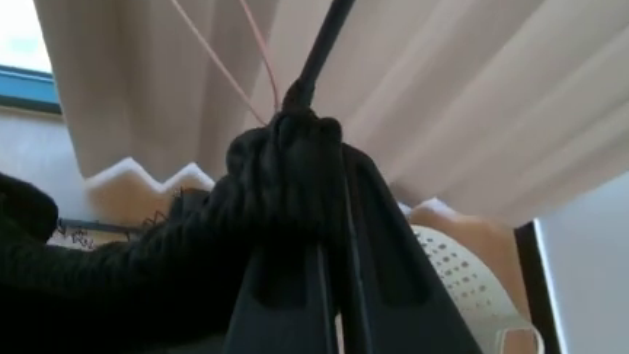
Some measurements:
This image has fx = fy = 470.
Input: Depth-wise, which is further back, point [337, 102] or point [578, 54]?
Output: point [337, 102]
Input: How far off is point [597, 124] from whoever took this picture? Roughly is fine.
Output: approx. 111 cm
Input: If I'm looking through this camera, how far away is point [128, 220]? Roughly is fine.
Output: approx. 129 cm
Input: Estimate the distance from the camera to point [492, 210]. Roughly is fine.
Output: approx. 158 cm
